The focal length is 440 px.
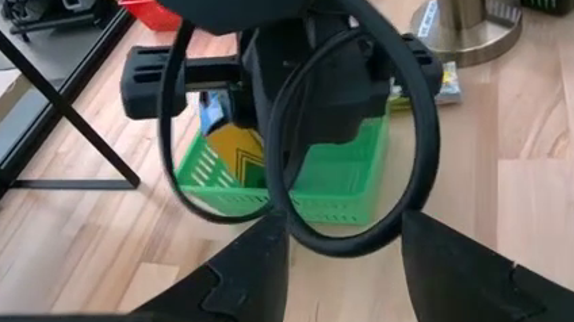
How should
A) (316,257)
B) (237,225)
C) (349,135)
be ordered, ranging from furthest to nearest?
(237,225)
(316,257)
(349,135)

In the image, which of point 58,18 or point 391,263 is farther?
point 58,18

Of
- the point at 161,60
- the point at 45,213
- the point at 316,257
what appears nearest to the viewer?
the point at 161,60

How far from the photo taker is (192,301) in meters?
0.064

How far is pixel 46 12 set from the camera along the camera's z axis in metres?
3.127

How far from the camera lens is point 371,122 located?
355mm

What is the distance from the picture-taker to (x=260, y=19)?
0.470ft

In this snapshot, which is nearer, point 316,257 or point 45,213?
point 316,257

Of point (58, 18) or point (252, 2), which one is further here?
point (58, 18)

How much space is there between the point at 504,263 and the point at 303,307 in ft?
0.763

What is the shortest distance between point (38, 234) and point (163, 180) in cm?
14.4

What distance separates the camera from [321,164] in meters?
0.363

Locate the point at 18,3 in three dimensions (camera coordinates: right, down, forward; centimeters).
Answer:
(-188.0, -110.7, 313.2)

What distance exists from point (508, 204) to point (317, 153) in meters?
0.155

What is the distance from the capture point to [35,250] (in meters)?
0.437

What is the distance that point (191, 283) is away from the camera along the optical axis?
2.75 inches

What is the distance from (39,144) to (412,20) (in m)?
0.471

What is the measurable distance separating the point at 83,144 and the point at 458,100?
16.63 inches

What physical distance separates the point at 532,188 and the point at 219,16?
9.32 inches

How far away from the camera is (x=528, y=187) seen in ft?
0.922

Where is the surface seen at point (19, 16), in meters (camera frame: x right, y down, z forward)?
(-1.940, -1.050, 3.249)

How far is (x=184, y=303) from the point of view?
0.207ft

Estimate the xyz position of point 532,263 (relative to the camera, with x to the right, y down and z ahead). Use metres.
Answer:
(0.145, 0.060, 0.251)
